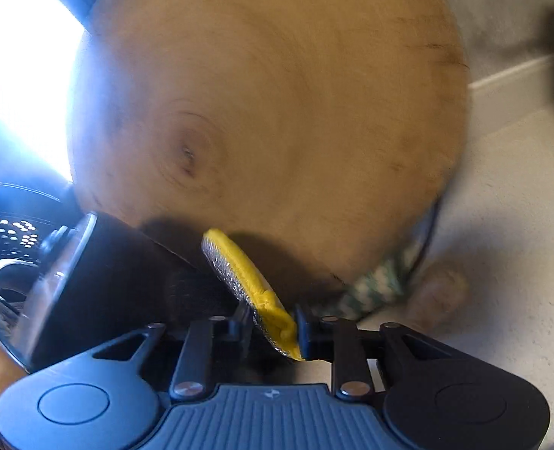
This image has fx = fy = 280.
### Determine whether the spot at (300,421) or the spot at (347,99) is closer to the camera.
spot at (300,421)

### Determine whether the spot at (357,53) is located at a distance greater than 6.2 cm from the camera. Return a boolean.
true

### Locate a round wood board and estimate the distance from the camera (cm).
(269,126), 16.1 cm

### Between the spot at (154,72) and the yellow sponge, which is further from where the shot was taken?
spot at (154,72)

